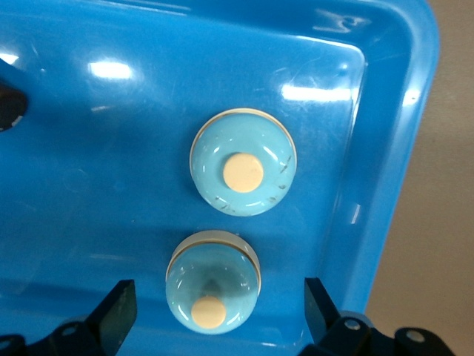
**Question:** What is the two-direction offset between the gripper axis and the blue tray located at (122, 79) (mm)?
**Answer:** 60 millimetres to the left / 118 millimetres up

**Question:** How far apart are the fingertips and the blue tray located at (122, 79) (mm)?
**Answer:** 135 millimetres

